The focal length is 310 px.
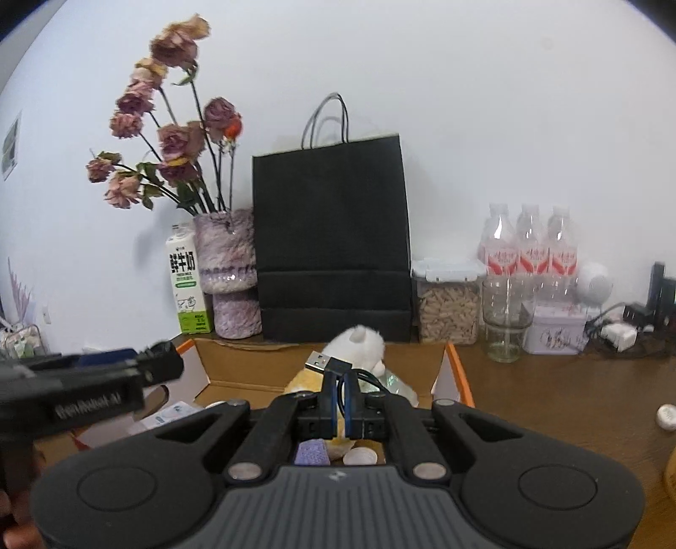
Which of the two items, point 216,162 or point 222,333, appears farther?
point 222,333

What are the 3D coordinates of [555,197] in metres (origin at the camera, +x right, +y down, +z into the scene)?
(0.396, -0.195, 0.450)

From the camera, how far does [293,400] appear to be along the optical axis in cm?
9.6

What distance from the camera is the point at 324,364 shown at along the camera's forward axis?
13.3 cm

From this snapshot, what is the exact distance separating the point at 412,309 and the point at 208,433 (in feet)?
1.428

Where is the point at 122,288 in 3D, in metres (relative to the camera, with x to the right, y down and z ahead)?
(-0.658, -0.049, 0.793)

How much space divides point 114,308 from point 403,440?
1.063m

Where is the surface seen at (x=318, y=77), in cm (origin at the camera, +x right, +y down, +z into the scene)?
(-4.0, -43.8, 49.1)

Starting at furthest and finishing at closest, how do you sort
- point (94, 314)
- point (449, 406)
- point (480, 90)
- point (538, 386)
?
1. point (94, 314)
2. point (480, 90)
3. point (538, 386)
4. point (449, 406)

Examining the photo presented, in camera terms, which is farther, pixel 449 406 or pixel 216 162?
pixel 216 162

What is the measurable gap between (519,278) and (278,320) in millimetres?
407

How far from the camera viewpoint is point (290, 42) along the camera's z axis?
47.3 centimetres

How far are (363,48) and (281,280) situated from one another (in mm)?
474

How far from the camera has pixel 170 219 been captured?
674mm

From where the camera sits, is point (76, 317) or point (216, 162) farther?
point (76, 317)

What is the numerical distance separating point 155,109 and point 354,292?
0.698m

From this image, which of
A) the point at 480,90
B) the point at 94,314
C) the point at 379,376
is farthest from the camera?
the point at 94,314

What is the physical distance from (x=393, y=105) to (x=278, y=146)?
235mm

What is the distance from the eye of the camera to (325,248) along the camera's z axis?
1.572ft

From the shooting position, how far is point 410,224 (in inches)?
21.30

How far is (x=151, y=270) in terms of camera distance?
73.7 cm

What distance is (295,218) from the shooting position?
48.0 cm

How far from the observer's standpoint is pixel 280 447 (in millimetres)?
67
